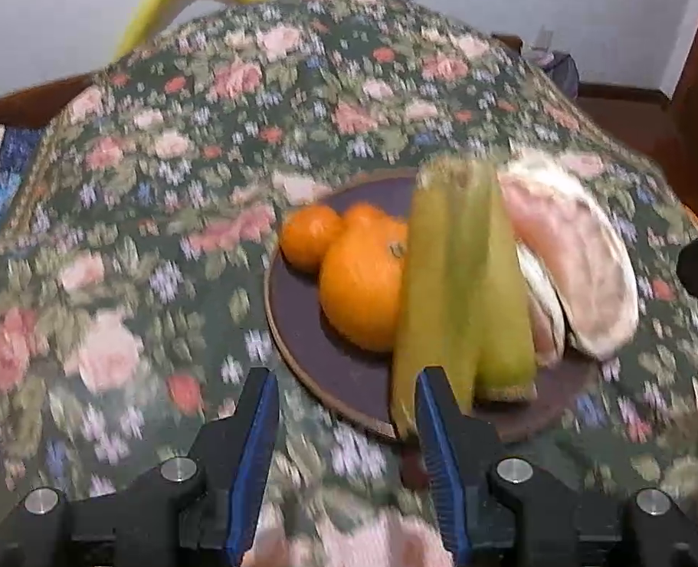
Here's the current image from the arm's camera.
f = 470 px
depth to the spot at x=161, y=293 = 25 cm
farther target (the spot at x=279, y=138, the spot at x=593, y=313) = The spot at x=279, y=138
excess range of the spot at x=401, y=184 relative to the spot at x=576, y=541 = 26 cm
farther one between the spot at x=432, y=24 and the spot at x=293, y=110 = The spot at x=432, y=24
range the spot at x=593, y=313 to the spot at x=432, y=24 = 52 cm
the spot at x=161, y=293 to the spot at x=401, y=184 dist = 17 cm
